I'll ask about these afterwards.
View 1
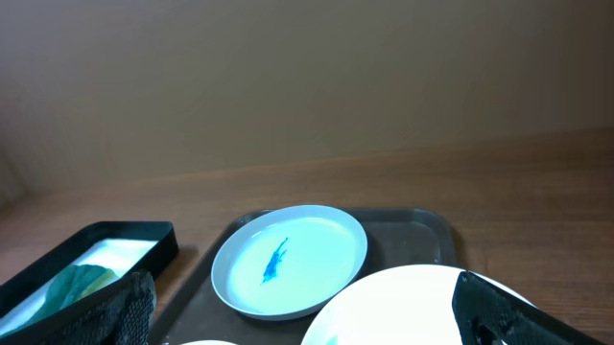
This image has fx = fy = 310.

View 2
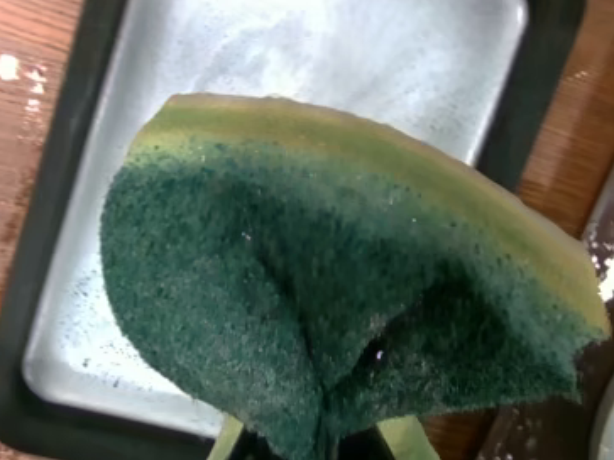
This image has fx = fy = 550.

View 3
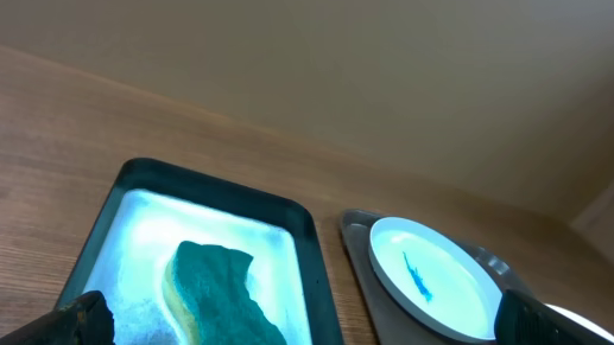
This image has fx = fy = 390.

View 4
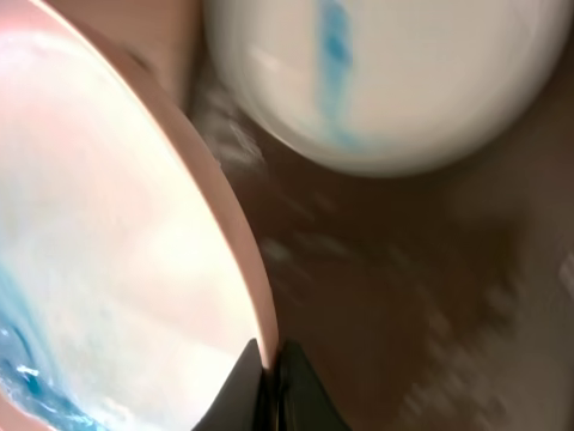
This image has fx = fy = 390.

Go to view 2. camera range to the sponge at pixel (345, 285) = 0.072 meters
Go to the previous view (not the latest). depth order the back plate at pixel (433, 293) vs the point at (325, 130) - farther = The point at (325, 130)
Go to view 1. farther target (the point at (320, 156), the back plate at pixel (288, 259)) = The point at (320, 156)
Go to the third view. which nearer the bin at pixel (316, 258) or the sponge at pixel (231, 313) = The sponge
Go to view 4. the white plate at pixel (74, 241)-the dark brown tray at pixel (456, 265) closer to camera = The white plate
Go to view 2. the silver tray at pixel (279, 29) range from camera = 0.243 meters
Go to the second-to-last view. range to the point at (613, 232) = 0.870 meters
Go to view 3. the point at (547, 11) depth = 0.629 meters
